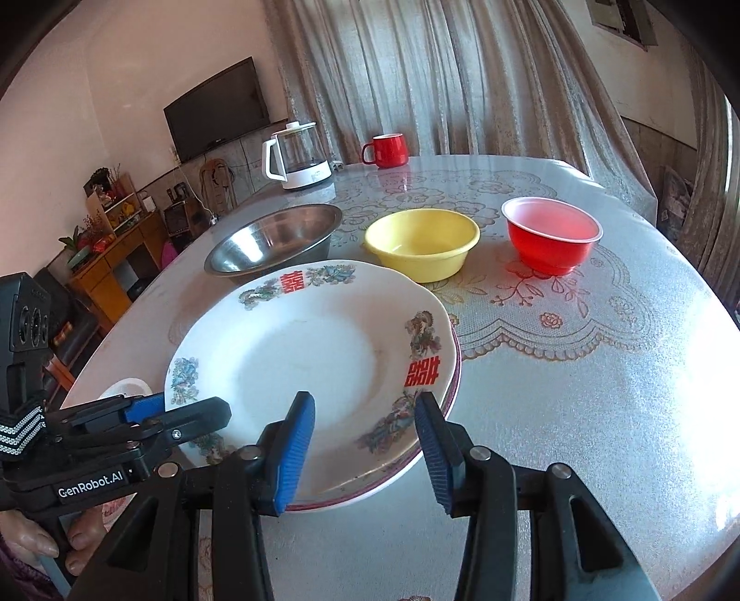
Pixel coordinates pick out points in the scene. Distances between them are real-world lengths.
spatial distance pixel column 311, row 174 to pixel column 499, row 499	0.723 m
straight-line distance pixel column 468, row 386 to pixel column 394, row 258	0.124 m
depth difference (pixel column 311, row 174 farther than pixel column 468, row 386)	0.448 m
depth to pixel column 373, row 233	0.287 m
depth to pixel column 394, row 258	0.240 m
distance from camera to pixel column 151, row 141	1.702 m
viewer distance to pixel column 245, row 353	0.214 m
